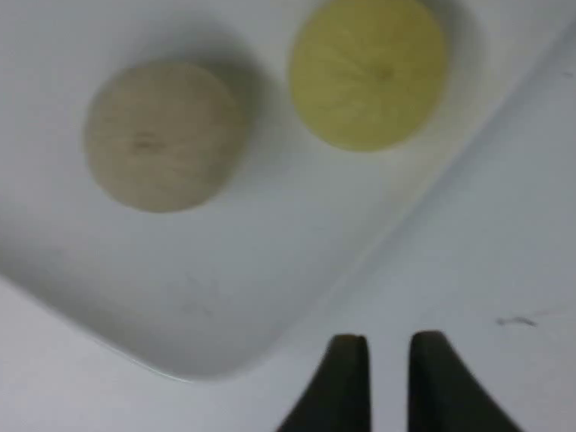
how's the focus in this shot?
soft and blurry

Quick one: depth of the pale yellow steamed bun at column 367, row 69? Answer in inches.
around 8.6 inches

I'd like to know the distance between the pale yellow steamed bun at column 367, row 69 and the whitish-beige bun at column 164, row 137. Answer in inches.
around 2.7 inches

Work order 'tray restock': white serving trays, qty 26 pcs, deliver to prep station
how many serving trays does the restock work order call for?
The work order calls for 26 pcs.

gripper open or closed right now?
The gripper is slightly open, with a gap between the fingertips.

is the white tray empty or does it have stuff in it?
has items in it

